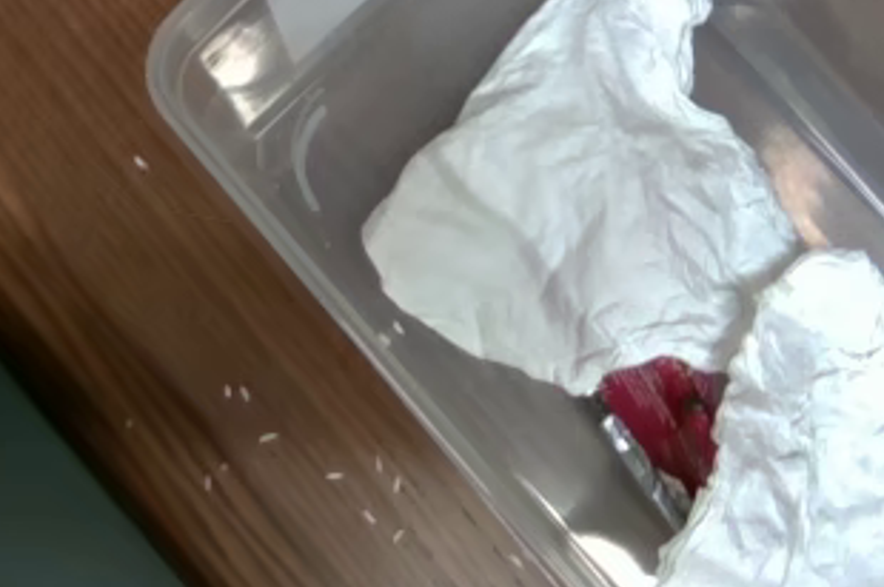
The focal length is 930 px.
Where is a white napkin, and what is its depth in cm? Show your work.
Position in the image: (583, 240)
Edges: (486, 80), (749, 298)
Size in the image = √((749 - 486)² + (298 - 80)²) = 342 px
True size ≈ 11.4 cm
Depth = focal length · true size / size in the image = 930 · 11.4 / 342 = 31.0 cm
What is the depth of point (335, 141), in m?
0.344
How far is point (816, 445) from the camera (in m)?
0.313
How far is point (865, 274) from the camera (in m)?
0.311
